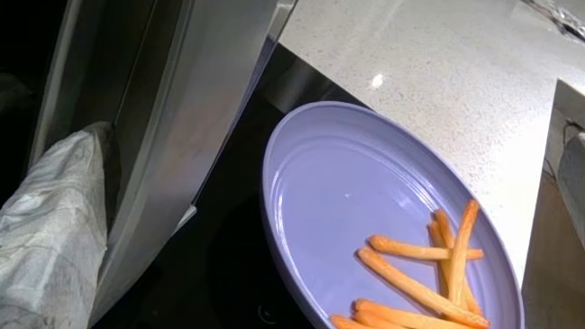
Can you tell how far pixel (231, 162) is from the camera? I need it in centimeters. 35.9 cm.
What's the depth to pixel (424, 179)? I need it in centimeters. 42.3 cm.
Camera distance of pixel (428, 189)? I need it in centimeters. 42.0 cm.
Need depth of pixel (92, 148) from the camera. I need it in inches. 4.4 in.
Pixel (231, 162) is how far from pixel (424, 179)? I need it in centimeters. 14.6 cm.
